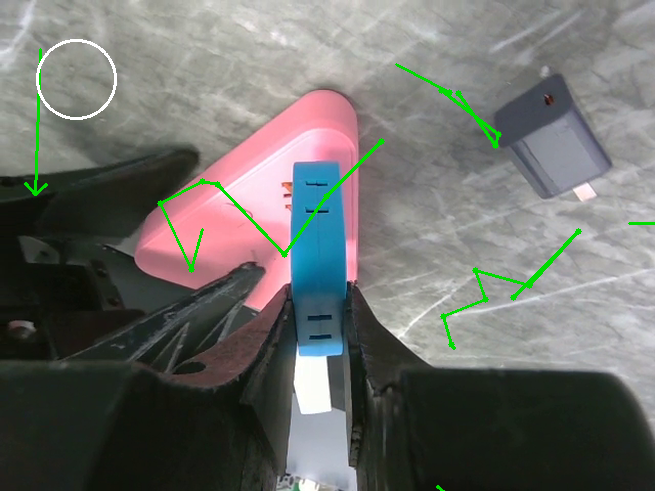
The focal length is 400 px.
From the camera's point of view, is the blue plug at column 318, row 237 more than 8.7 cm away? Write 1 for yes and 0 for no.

1

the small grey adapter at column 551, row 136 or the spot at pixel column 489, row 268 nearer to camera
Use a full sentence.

In the depth comparison of the small grey adapter at column 551, row 136 and the spot at pixel column 489, row 268, the closer one is the small grey adapter at column 551, row 136.

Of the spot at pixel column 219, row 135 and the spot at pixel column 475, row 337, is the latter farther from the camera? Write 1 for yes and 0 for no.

1

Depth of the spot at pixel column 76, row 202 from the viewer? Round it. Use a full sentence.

The spot at pixel column 76, row 202 is at a depth of 19 cm.

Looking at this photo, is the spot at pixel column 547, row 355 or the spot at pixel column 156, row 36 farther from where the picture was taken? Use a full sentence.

From the camera's viewpoint, the farther of the spot at pixel column 547, row 355 and the spot at pixel column 156, row 36 is the spot at pixel column 547, row 355.

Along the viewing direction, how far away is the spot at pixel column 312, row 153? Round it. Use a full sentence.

The depth of the spot at pixel column 312, row 153 is 16 cm.

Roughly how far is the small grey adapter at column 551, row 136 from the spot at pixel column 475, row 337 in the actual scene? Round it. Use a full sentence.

distance from the small grey adapter at column 551, row 136 to the spot at pixel column 475, row 337 is roughly 19 cm

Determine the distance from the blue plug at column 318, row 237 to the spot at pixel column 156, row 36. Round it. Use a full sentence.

The vector from the blue plug at column 318, row 237 to the spot at pixel column 156, row 36 has a length of 12 cm.

